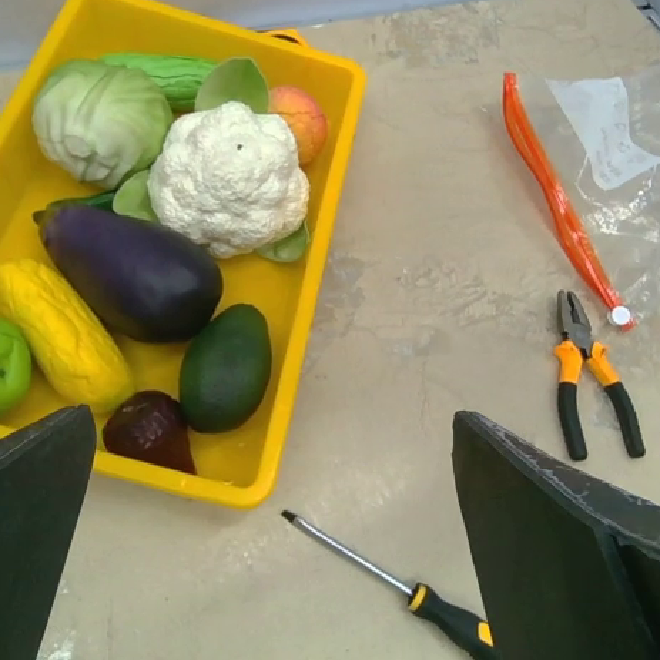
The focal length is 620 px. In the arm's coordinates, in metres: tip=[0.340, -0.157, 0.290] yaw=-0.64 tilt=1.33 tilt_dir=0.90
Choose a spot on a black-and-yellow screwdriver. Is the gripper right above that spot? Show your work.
Black-and-yellow screwdriver: at (468, 630)
Where the gripper would land: (219, 559)
Gap right in the picture ≈ 0.155 m
Gap up in the picture ≈ -0.041 m
Picture right, in the arm's axes = (cos(yaw), sin(yaw)) = (cos(-0.64), sin(-0.64)) = (0.802, -0.597)
Picture up, in the arm's axes = (-sin(yaw), cos(yaw)) = (0.597, 0.802)
Move = gap right × picture right + gap up × picture up = 0.155 × (0.802, -0.597) + (-0.041) × (0.597, 0.802) = (0.100, -0.125) m
Target = tip + move = (0.340, -0.157) + (0.100, -0.125) = (0.440, -0.282) m
Distance to move = √(0.100² + (-0.125)²) = 0.160 m
Lined up (within 0.02 m)? 0.160 ≥ 0.02, so no
